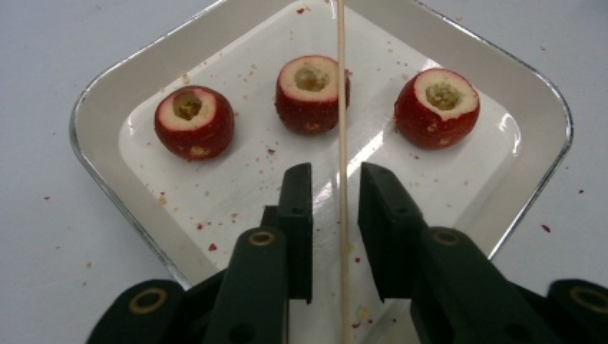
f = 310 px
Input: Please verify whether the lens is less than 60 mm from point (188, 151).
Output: nope
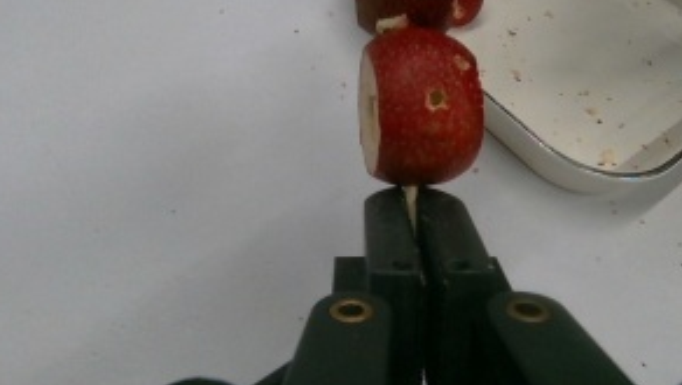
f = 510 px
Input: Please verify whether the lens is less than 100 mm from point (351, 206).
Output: nope
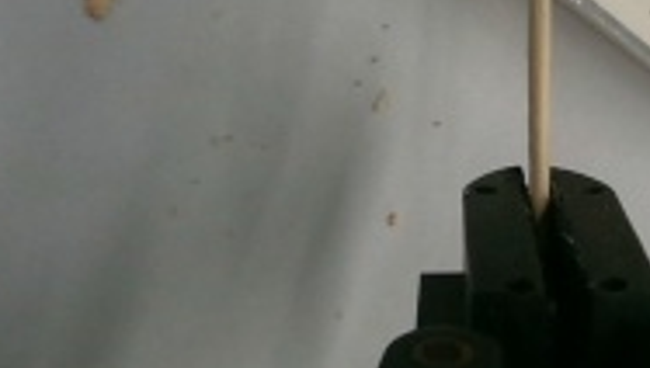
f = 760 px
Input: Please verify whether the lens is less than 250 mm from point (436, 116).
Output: yep
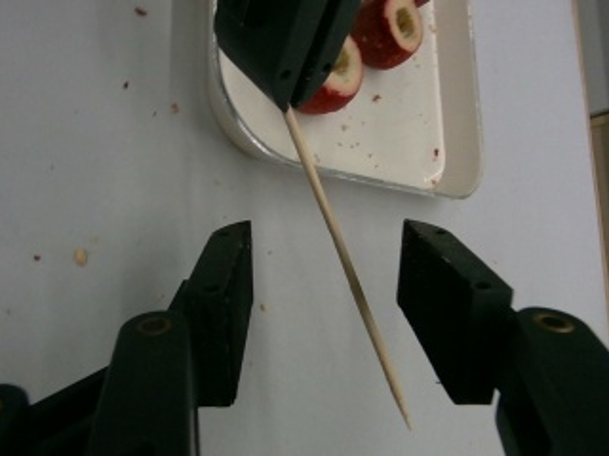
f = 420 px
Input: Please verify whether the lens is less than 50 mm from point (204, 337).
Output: nope
